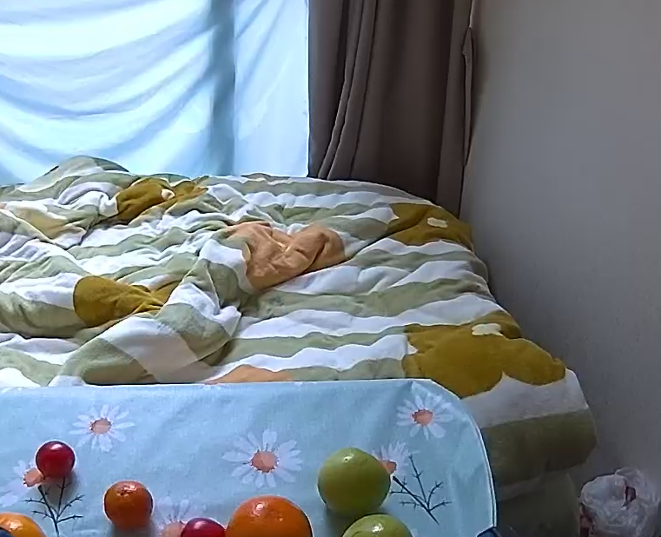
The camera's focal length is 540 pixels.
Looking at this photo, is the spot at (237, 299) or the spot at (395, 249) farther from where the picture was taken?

the spot at (395, 249)

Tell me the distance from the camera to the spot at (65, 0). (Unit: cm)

approx. 129.0 centimetres

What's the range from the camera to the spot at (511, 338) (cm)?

approx. 72.1 centimetres

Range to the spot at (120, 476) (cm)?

approx. 37.4 centimetres

